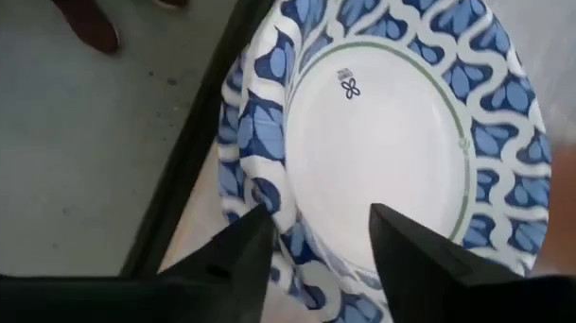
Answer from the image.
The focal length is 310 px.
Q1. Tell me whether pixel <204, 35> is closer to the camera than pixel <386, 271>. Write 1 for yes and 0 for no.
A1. 0

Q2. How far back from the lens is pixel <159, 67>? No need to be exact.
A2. The range from the camera to pixel <159, 67> is 93 cm.

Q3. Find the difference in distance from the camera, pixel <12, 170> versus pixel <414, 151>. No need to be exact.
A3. Compared with pixel <414, 151>, pixel <12, 170> is farther from the lens by 69 cm.

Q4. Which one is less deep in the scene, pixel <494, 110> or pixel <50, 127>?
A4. Between pixel <494, 110> and pixel <50, 127>, the one closer to the camera is pixel <494, 110>.

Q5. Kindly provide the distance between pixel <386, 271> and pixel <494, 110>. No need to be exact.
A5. From pixel <386, 271> to pixel <494, 110> it is 15 cm.

